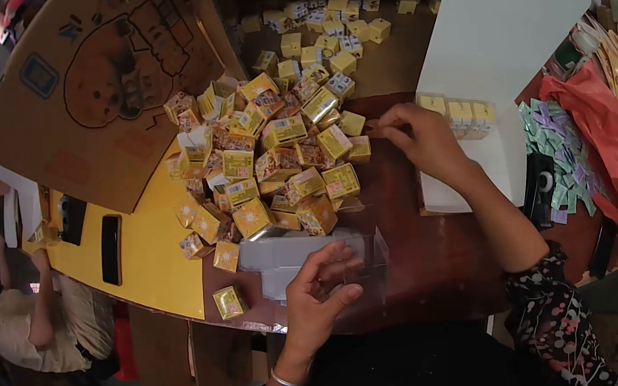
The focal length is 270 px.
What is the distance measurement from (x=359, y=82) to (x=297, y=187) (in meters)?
0.277

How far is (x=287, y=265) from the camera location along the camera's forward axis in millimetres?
397

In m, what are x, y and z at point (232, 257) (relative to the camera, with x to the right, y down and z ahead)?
(-0.132, 0.109, 0.436)

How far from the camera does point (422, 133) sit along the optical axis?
30.8cm

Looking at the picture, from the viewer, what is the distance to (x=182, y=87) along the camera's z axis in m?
0.479

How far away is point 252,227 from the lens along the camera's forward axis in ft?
1.278

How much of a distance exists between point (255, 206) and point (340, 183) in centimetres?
13.3

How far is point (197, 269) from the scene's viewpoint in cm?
47.7

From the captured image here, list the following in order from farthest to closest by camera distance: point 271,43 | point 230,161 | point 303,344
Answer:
point 271,43 → point 230,161 → point 303,344

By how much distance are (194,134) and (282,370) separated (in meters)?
0.417

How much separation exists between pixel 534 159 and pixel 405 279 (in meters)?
0.330

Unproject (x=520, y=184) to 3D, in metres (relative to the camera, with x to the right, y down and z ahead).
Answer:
(0.382, -0.011, 0.378)

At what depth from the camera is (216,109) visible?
0.462 m

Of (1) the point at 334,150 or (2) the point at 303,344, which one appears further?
(1) the point at 334,150

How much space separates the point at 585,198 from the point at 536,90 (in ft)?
0.975

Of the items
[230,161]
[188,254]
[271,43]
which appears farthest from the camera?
[271,43]

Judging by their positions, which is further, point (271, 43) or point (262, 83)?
point (271, 43)

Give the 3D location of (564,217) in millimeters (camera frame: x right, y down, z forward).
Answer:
(542, 65, 381)

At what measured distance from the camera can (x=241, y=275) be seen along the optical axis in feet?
1.527

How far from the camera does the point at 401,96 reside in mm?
526

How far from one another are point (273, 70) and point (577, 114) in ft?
2.320

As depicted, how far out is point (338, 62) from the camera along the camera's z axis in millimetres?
479
